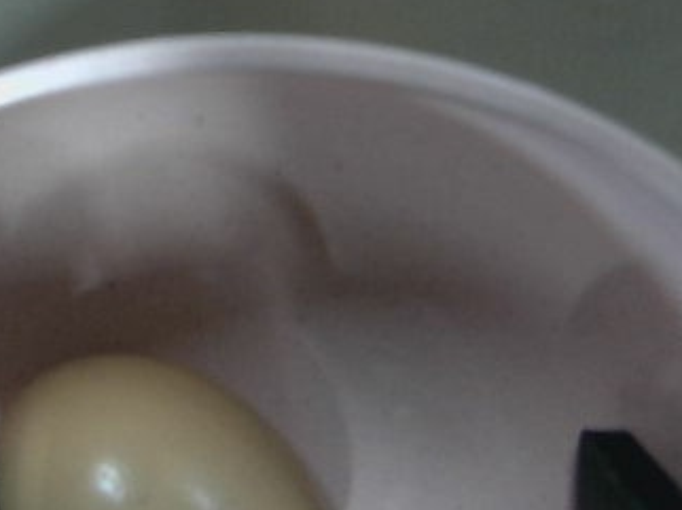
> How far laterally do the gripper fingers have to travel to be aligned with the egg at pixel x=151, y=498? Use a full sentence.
In the left-right direction, the egg at pixel x=151, y=498 is displaced from the claw by 1.8 cm left.
